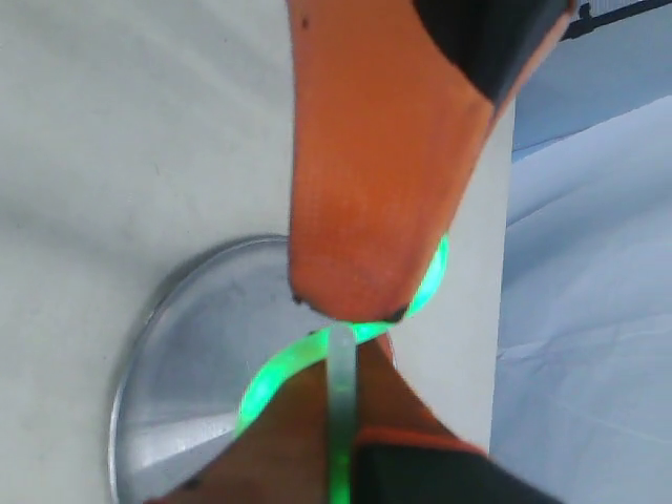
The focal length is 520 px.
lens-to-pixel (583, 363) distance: 0.809 meters
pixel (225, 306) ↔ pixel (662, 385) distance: 0.661 meters
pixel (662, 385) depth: 0.722 meters
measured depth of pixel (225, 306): 0.360 meters
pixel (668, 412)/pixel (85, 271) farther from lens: Pixel (668, 412)
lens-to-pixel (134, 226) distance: 0.330 meters
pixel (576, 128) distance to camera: 1.100 meters
